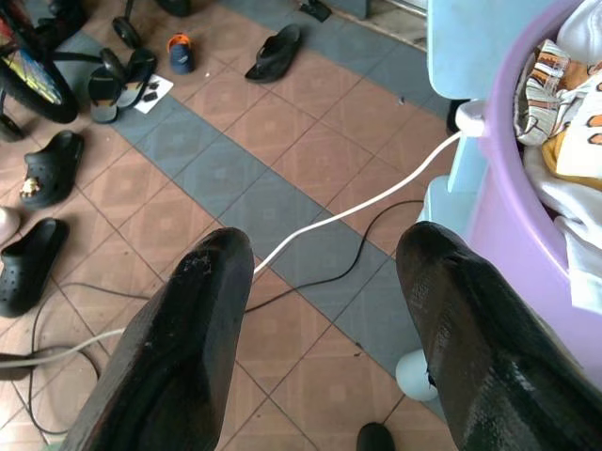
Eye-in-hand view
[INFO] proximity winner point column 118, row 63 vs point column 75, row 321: point column 75, row 321
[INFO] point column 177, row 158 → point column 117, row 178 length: 18.0 cm
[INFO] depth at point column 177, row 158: 105.5 cm
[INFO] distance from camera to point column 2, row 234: 103.6 cm
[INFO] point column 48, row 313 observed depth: 94.7 cm
